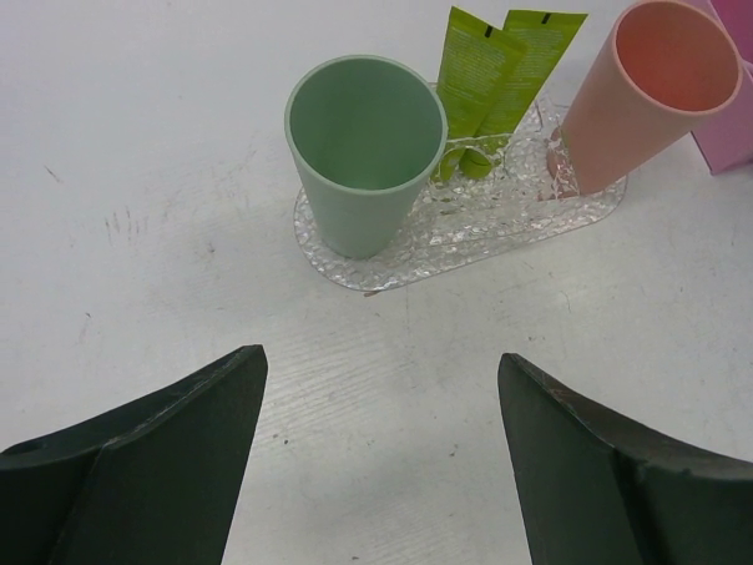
<question>Tell me if the tool tip is pointed at the lime-green tube @ <546, 34> with no more than 4.6 cm of miss.</question>
<answer>no</answer>
<question>left/right distance from the fingertips to the green cup @ <367, 130>
Report lengths in cm.</question>
<answer>1.8 cm to the left</answer>
<question>How far away is the salmon plastic cup @ <666, 71> from the hand's fingertips? Report lengths in cm.</question>
<answer>33.7 cm</answer>
<question>Along the tool's pointing axis, how far past the tip is the lime-green tube @ <546, 34>? Report lengths in cm.</question>
<answer>21.3 cm</answer>
<question>How far ahead, along the approach direction, is the green cup @ <367, 130> from the gripper fingers? Report lengths in cm.</question>
<answer>21.2 cm</answer>
